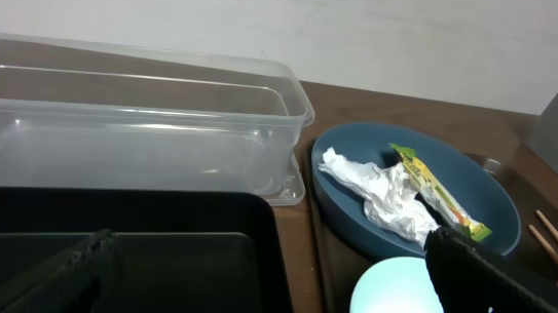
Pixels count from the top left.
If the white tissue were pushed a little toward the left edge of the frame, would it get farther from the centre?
no

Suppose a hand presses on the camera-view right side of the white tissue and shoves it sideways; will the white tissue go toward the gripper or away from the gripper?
toward the gripper

